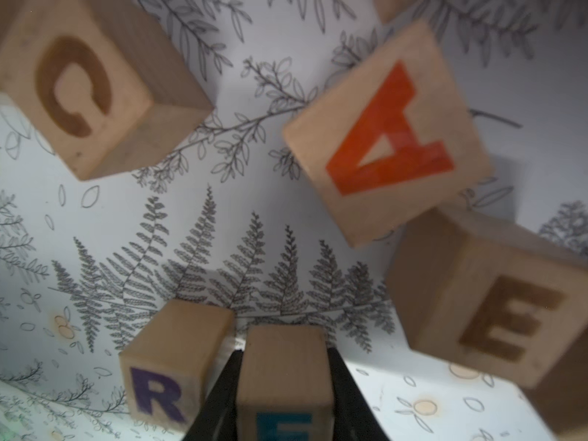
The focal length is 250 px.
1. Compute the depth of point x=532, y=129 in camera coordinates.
That's 7.0 centimetres.
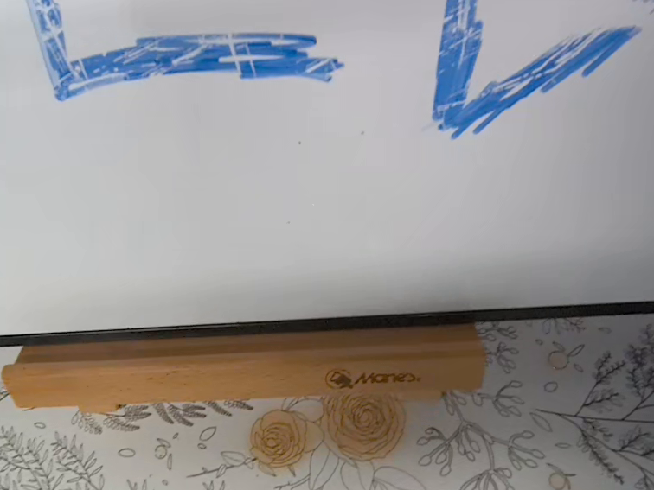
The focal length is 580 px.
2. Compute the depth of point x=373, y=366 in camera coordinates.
That's 22.2 centimetres.
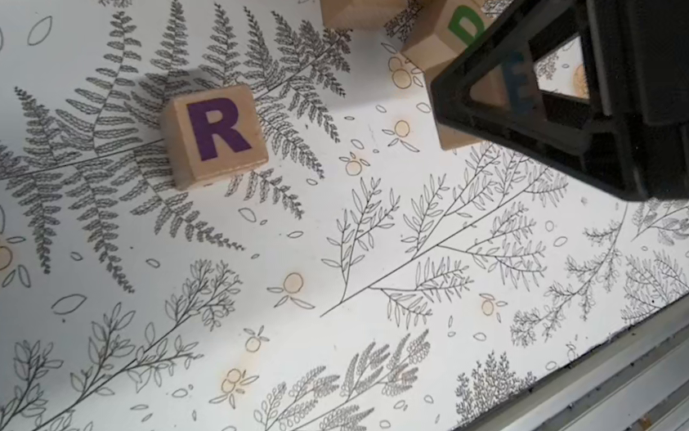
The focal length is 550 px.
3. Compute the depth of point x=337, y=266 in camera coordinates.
That's 25.1 centimetres.
